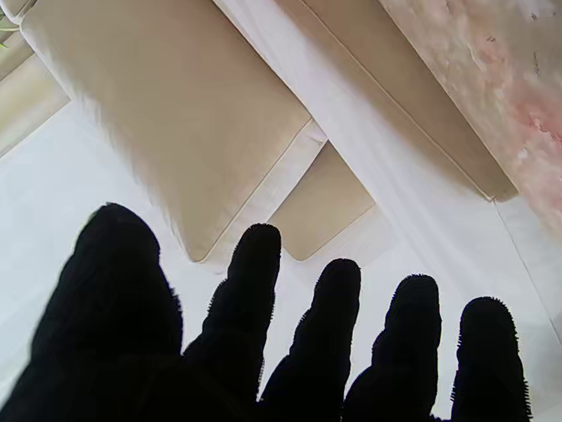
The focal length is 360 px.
### What's the camera depth reading for the surface at [133, 140]?
(A) 30.5 centimetres
(B) 44.7 centimetres
(C) 65.5 centimetres
B

### does the surface at [29, 273] sit closer to the lens than the surface at [265, 182] does
(A) No
(B) Yes
A

### how far between the surface at [107, 103] and the surface at [542, 328]
(A) 28.1 centimetres
(B) 125.6 centimetres
(C) 59.4 centimetres
C

### From where the camera sits, does the surface at [423, 22] lie nearer than the surface at [107, 103]?
(A) Yes
(B) No
A

### Estimate depth: the surface at [542, 328].
(A) 69.5 centimetres
(B) 42.4 centimetres
B

### how far is the surface at [133, 140] from the surface at [137, 144] in real life
0.8 centimetres.

### distance from the surface at [29, 273] to the surface at [265, 182]?
(A) 21.9 centimetres
(B) 11.6 centimetres
(C) 41.4 centimetres
C

